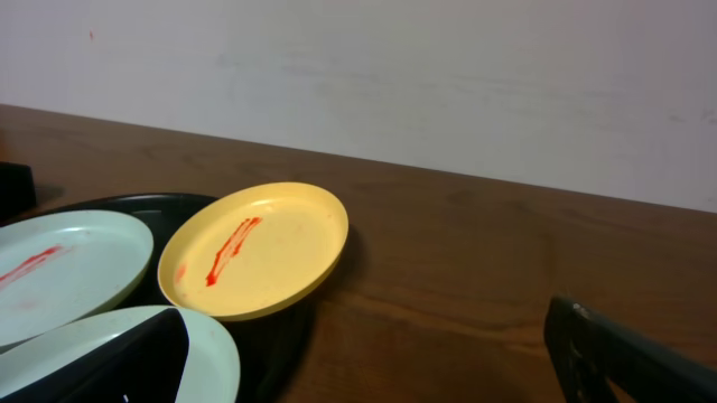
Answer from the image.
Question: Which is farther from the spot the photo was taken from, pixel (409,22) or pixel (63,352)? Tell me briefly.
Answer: Pixel (409,22) lies farther out.

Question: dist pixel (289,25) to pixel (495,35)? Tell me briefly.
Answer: Roughly 30.6cm.

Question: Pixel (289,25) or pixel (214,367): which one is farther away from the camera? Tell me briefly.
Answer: Looks like pixel (289,25).

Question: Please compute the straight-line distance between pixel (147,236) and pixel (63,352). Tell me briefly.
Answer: Just about 13.4cm.

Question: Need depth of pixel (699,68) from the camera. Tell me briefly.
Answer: 46.1cm from the camera.

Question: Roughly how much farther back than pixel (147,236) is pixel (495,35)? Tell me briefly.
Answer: Roughly 12.1cm.

